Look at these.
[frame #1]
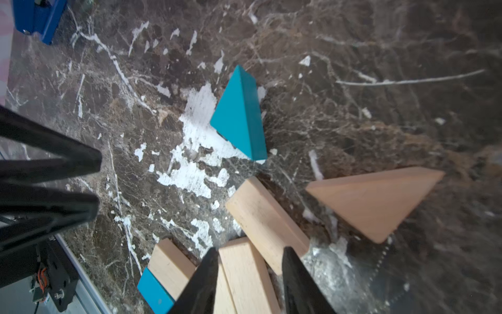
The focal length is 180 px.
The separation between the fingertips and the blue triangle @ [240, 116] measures 76mm.
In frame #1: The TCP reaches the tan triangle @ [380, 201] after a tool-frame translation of 61mm right, 34mm up and 3mm forward.
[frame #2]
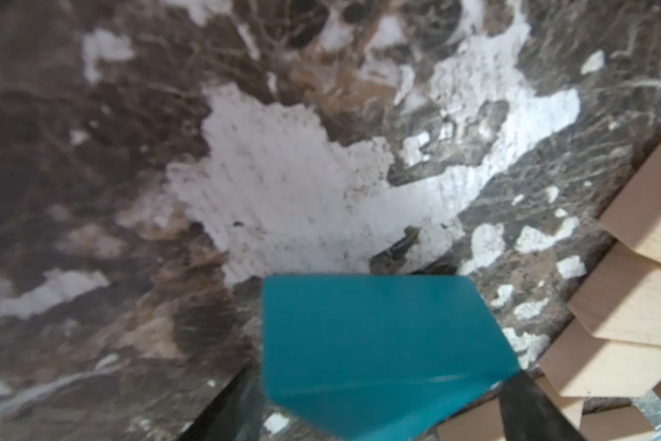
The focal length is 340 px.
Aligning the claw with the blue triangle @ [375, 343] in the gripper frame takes 2mm left and 28mm up.
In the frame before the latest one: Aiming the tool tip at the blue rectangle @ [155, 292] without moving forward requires 93mm left and 99mm down.
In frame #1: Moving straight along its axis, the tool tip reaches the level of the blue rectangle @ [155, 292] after 36mm.
